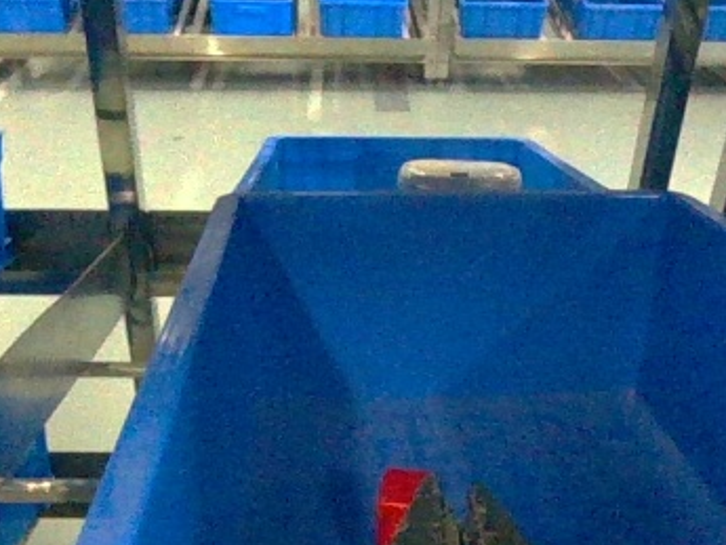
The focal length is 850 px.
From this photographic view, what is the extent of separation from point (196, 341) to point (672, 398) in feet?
1.318

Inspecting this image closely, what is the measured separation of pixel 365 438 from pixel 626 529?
19.7 centimetres

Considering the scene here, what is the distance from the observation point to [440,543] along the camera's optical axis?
8.2 centimetres

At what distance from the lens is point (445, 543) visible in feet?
0.271

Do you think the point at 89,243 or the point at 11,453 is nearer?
the point at 11,453

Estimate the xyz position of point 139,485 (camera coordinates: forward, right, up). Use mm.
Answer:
(269, -72, -69)

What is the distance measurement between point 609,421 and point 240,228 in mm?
318

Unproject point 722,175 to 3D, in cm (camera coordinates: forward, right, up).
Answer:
(102.8, 43.9, 11.7)

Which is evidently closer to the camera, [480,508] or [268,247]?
[480,508]

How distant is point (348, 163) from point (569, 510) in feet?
1.945

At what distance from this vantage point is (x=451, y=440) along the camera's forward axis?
2.053 feet

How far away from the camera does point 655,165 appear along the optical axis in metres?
1.042

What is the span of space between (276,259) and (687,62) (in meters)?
0.621

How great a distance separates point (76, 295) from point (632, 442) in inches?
21.12

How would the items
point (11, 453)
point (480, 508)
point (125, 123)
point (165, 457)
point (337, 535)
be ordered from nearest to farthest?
point (480, 508) < point (165, 457) < point (337, 535) < point (11, 453) < point (125, 123)

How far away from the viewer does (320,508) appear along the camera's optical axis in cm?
54.6

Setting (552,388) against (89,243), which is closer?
(552,388)

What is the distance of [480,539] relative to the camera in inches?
3.32

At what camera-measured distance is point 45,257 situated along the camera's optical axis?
3.508 ft

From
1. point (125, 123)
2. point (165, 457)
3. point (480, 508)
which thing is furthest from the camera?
point (125, 123)

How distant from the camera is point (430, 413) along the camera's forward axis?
0.659 meters

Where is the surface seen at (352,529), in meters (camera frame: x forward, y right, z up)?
(0.529, -0.007, -0.164)

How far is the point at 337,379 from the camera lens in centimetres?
67.5
